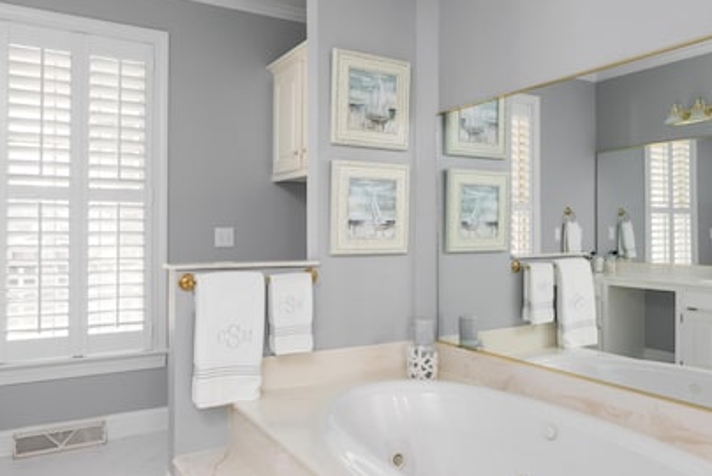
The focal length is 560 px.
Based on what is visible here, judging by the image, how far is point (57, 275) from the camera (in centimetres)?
285

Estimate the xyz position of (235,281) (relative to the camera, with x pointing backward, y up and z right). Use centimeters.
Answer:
(-242, -19, -53)

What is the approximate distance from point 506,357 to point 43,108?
2.61 metres

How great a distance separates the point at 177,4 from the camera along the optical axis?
322 cm

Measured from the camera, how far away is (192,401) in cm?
240

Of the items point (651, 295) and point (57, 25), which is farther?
point (57, 25)

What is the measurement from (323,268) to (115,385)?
1.44m

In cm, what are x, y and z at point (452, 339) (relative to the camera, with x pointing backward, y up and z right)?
(-286, -51, 48)

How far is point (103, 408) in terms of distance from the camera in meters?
3.06

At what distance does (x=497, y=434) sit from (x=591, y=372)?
1.46 feet

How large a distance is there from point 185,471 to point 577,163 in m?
2.07

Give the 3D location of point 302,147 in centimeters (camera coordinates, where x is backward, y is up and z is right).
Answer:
(-303, 50, -30)

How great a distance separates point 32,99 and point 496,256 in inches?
97.7

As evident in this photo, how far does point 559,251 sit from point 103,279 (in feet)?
7.60

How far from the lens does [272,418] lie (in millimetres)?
2171

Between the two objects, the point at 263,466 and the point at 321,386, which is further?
the point at 321,386

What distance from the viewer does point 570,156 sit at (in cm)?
244

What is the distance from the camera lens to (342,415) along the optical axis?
215cm

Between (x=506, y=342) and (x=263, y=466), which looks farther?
(x=506, y=342)

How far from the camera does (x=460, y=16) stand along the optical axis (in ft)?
8.95

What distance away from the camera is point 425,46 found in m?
2.87
